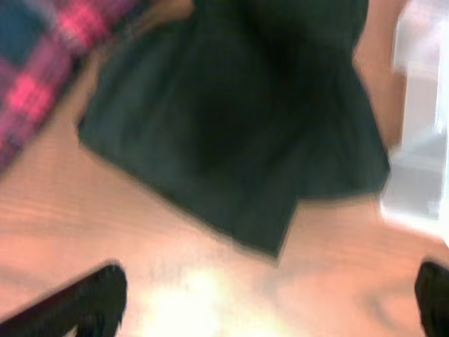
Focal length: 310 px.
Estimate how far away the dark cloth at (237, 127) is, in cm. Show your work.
True size ≈ 26.9 cm
Edges: (79, 127), (376, 127)
Size in pixels = 376 - 79 = 297 px
Distance = focal length × true size / size in pixels = 310 × 26.9 / 297 = 28.1 cm
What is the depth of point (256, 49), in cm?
27.7
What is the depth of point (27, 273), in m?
0.277
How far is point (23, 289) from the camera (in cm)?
27.5
